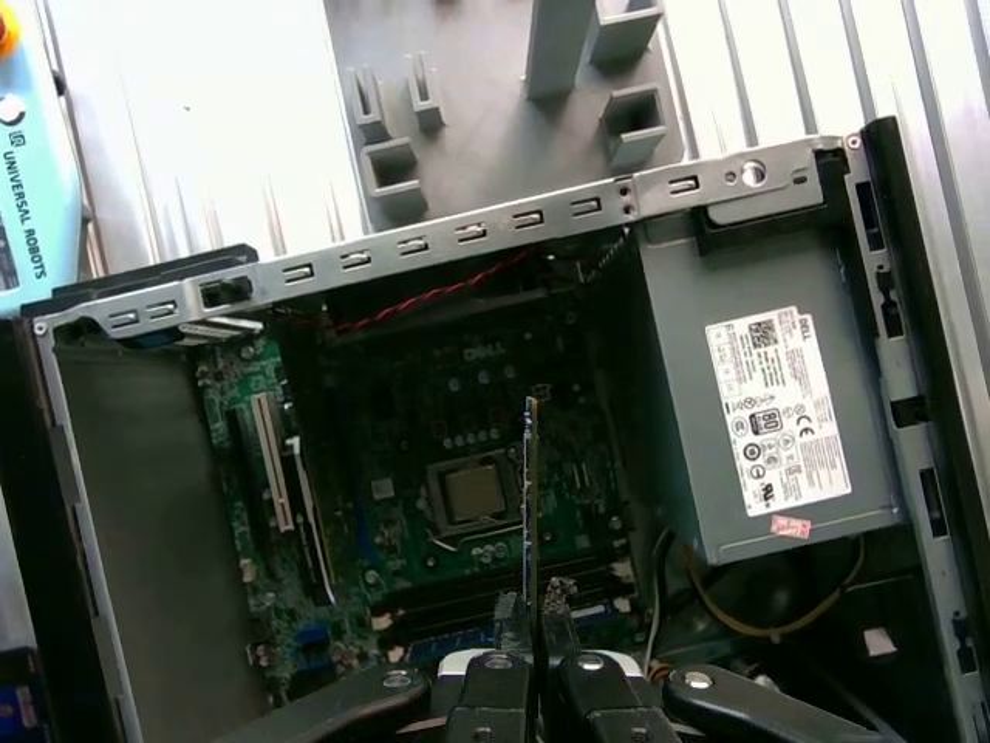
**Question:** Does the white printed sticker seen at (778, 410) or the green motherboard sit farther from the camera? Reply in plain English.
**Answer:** The farther one is the green motherboard.

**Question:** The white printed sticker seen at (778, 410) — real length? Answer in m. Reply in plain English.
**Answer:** Roughly 0.077 meters.

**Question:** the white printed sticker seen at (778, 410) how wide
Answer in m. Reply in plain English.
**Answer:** Approximately 0.042 meters.

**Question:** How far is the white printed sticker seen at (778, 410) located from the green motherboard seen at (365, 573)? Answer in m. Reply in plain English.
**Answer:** Approximately 0.263 meters.

